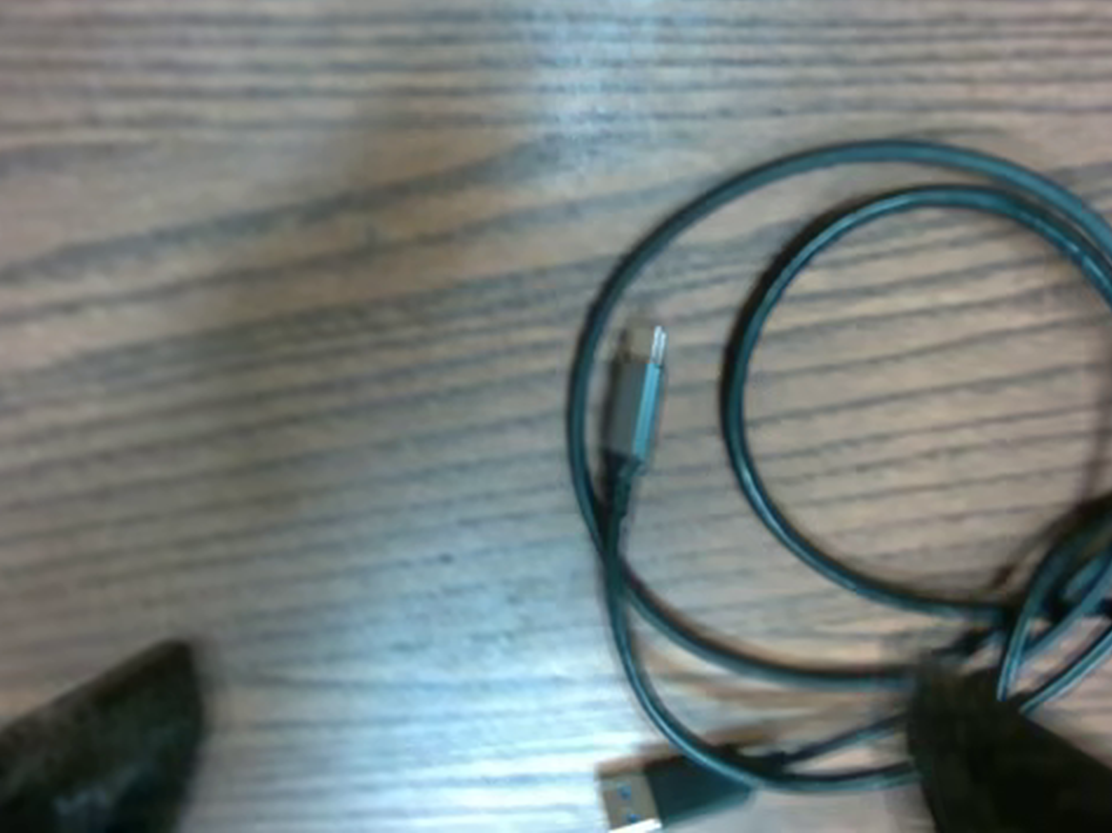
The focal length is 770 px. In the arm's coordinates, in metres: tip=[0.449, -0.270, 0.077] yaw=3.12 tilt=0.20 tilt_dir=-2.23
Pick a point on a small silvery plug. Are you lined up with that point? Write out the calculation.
Small silvery plug: pixel (639, 395)
Spot straight below the gripper: (512, 460)
Error right in the picture ~ 0.027 m
Error up in the picture ~ 0.017 m
Picture right, in the arm's axes = (cos(yaw), sin(yaw)) = (cos(3.12), sin(3.12)) = (-1.000, 0.022)
Picture up, in the arm's axes = (-sin(yaw), cos(yaw)) = (-0.022, -1.000)
Move = error right * picture right + error up * picture up = 0.027 * (-1.000, 0.022) + 0.017 * (-0.022, -1.000) = (-0.027, -0.016) m
Target = tip + move = (0.449, -0.270) + (-0.027, -0.016) = (0.422, -0.286) m
Distance to move = sqrt((-0.027)**2 + (-0.016)**2) = 0.031 m
Lined up (within 0.02 m)? 0.031 >= 0.02, so no
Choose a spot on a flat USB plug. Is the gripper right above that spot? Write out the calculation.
Flat USB plug: pixel (655, 794)
Spot straight below the gripper: (512, 460)
Error right in the picture ~ 0.037 m
Error up in the picture ~ -0.094 m
Picture right, in the arm's axes = (cos(yaw), sin(yaw)) = (cos(3.12), sin(3.12)) = (-1.000, 0.022)
Picture up, in the arm's axes = (-sin(yaw), cos(yaw)) = (-0.022, -1.000)
Move = error right * picture right + error up * picture up = 0.037 * (-1.000, 0.022) + (-0.094) * (-0.022, -1.000) = (-0.035, 0.095) m
Target = tip + move = (0.449, -0.270) + (-0.035, 0.095) = (0.414, -0.175) m
Distance to move = sqrt((-0.035)**2 + 0.095**2) = 0.101 m
Lined up (within 0.02 m)? 0.101 >= 0.02, so no
